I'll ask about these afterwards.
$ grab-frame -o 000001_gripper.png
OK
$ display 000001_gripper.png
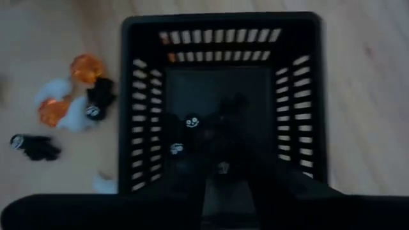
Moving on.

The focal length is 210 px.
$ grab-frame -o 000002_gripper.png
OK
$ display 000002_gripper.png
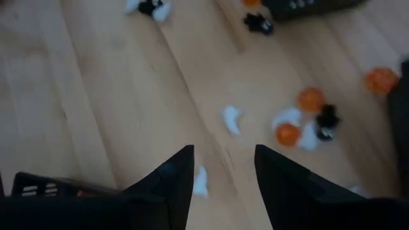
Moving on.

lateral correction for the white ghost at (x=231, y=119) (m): right 0.02
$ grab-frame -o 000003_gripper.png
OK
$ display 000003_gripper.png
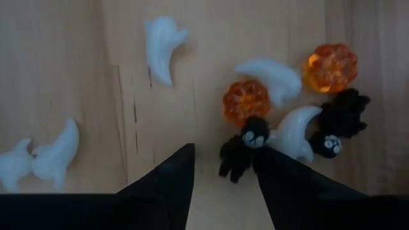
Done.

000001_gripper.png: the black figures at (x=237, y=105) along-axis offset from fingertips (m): 0.06
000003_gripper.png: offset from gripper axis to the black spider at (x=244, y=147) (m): right 0.01, up 0.01
